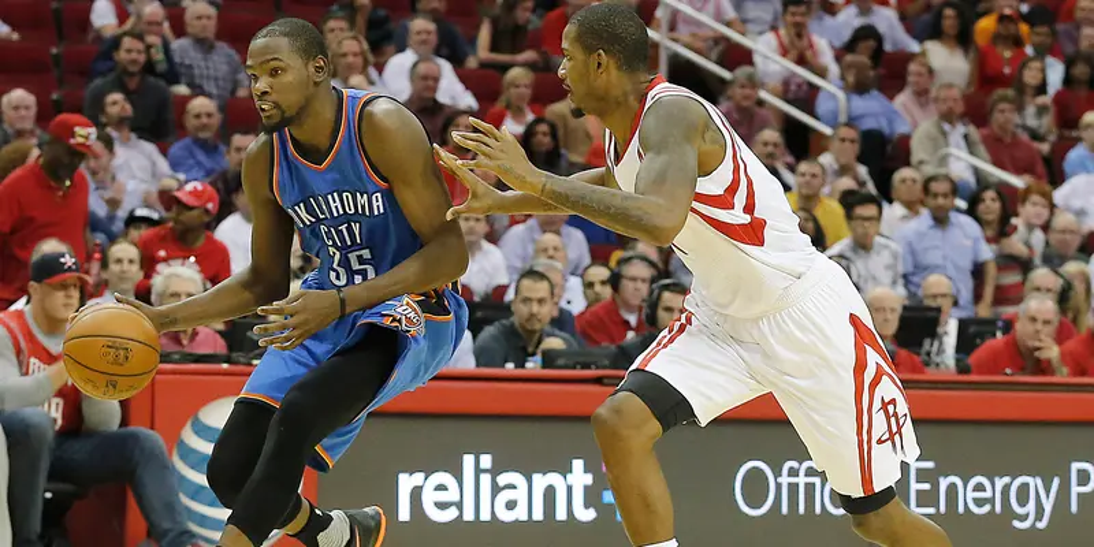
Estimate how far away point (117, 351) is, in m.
4.86
